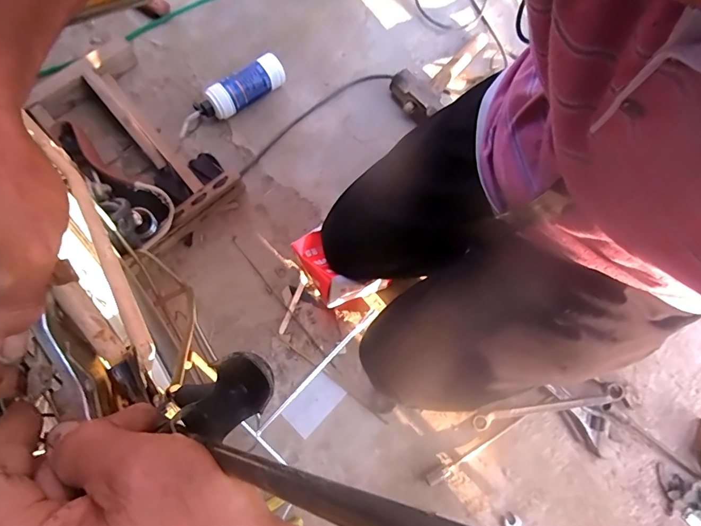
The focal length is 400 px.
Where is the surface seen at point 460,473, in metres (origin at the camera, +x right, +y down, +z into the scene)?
(0.183, 0.353, 0.683)

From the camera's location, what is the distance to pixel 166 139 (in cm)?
77.4

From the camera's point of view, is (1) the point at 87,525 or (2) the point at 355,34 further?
(2) the point at 355,34

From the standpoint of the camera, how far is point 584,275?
17.46 inches

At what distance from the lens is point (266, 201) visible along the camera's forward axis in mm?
772

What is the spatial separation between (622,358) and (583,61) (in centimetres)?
34.4

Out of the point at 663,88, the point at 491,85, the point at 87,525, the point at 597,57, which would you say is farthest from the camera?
the point at 491,85

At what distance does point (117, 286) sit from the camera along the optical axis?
32.5 centimetres

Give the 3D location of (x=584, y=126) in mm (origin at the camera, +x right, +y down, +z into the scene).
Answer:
(163, -95, 286)

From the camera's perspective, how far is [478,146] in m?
0.524

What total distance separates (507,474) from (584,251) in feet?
1.517

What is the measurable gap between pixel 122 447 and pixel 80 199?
0.366 meters

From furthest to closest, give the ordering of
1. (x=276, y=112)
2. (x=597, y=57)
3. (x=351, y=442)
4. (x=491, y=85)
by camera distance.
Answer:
(x=276, y=112) → (x=351, y=442) → (x=491, y=85) → (x=597, y=57)

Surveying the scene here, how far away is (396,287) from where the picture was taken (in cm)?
77.6

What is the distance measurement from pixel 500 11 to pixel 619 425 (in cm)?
99.6

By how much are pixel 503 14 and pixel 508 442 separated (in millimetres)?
1014

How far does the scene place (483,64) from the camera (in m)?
0.949

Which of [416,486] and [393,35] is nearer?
[416,486]

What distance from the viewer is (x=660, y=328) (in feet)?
1.495

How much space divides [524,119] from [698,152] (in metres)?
0.249

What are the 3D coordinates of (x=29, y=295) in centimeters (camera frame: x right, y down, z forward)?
(-14.7, 1.5, 18.1)

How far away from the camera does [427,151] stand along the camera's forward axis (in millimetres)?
573

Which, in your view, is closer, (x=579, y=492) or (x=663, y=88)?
(x=663, y=88)
